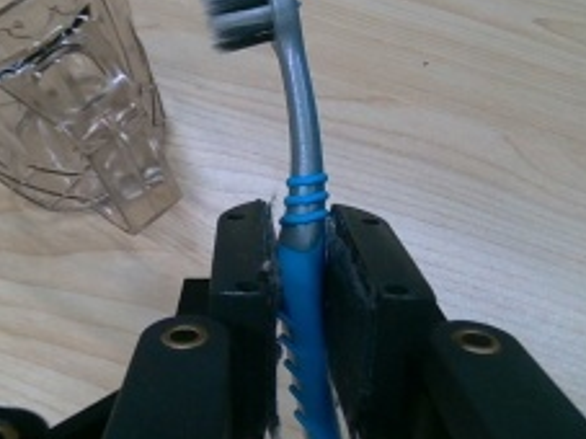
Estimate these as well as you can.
1. Calculate the distance from point 512,238 to the mug seen at 3,65. Use centimetres.
17.2
2. Estimate the true distance between point 533,89 and the toothbrush seen at 300,272. Use centimetres.
17.8
3. Does the mug seen at 3,65 appear deeper in the image than the toothbrush seen at 300,272?
yep
